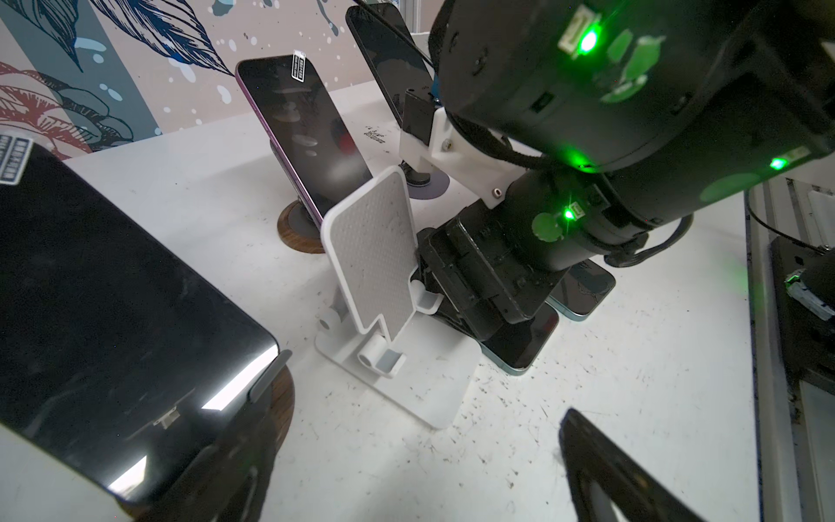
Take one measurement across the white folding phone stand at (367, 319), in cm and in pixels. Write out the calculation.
Physical size ≈ 9.2 cm
Edge pixels: (315, 342), (429, 292)
Size in pixels = √((429 - 315)² + (342 - 292)²) = 124 px
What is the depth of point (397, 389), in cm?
19.1
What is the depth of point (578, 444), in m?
0.084
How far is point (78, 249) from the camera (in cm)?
12.2
